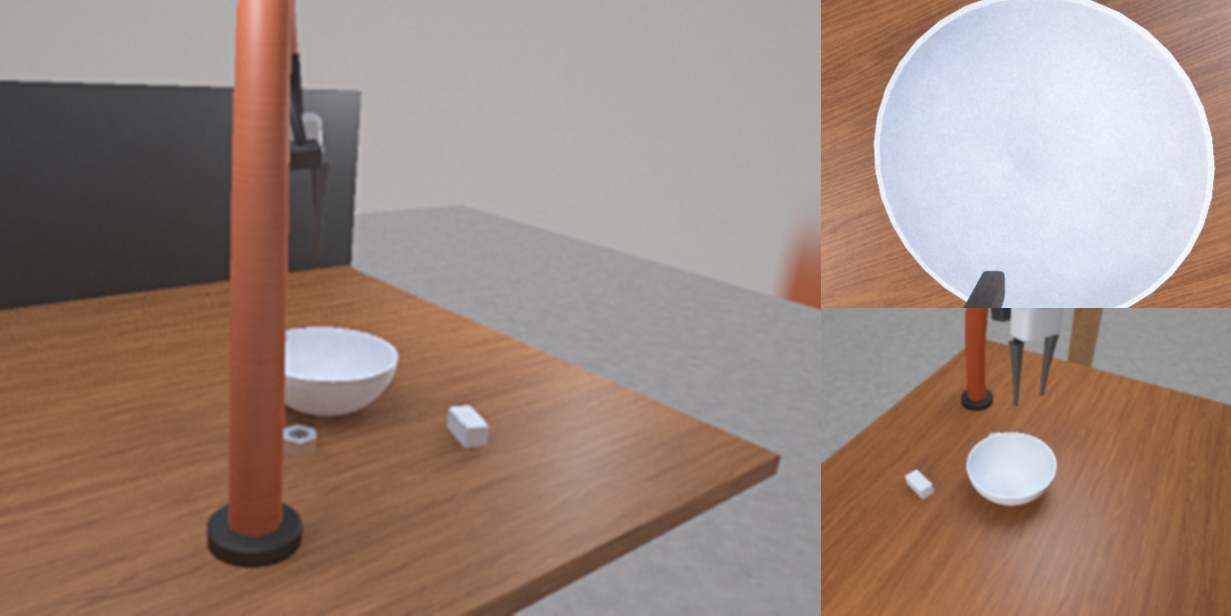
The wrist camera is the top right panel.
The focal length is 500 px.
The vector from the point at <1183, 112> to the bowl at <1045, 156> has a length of 10 centimetres.
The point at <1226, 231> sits 33 centimetres from the camera.
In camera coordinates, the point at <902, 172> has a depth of 31 centimetres.
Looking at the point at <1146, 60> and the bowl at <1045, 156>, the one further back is the bowl at <1045, 156>.
